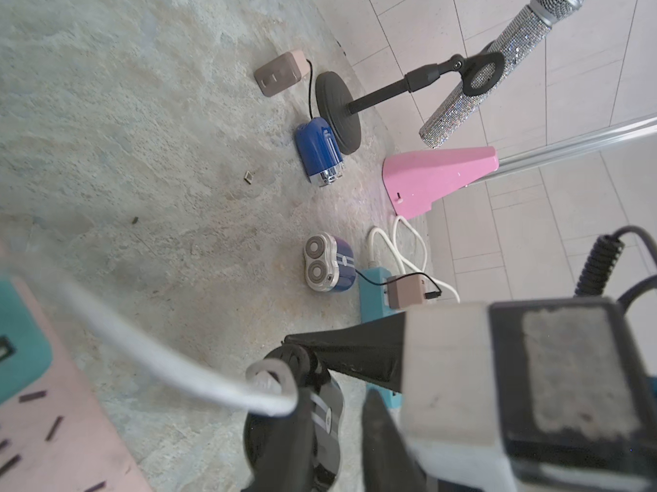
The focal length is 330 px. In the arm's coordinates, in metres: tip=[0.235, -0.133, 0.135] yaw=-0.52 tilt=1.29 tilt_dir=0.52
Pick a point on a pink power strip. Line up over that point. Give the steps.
Pink power strip: pixel (46, 442)
Where the gripper would land: (337, 400)
Gap right in the picture: about -0.019 m
Gap up in the picture: about -0.013 m
Picture right, in the arm's axes = (cos(yaw), sin(yaw)) = (cos(-0.52), sin(-0.52)) = (0.868, -0.497)
Picture up, in the arm's axes = (-sin(yaw), cos(yaw)) = (0.497, 0.868)
Move = gap right * picture right + gap up * picture up = -0.019 * (0.868, -0.497) + (-0.013) * (0.497, 0.868) = (-0.023, -0.002) m
New position = tip + move = (0.235, -0.133) + (-0.023, -0.002) = (0.212, -0.135) m
Distance to move = sqrt((-0.023)^2 + (-0.002)^2) = 0.023 m
Lined up before the move (within 0.02 m)? 0.023 >= 0.02, so no
